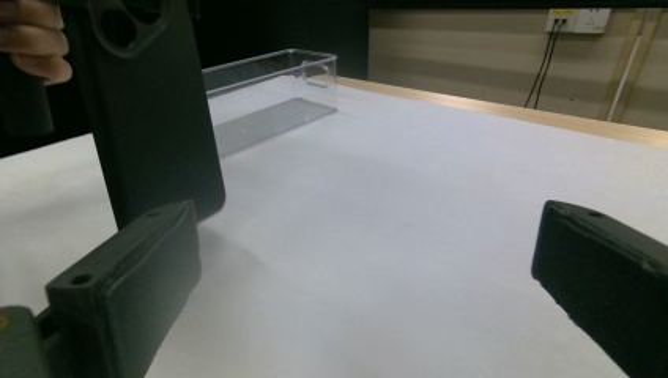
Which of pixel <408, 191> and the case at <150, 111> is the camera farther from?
Pixel <408, 191>.
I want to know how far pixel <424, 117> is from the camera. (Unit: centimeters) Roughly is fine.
About 43 cm.
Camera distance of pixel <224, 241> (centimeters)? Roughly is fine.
About 25 cm.
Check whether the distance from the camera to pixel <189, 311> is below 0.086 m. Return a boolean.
False
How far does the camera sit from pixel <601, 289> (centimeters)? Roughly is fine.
About 7 cm.
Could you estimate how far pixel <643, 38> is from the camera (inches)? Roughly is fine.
About 44 in.
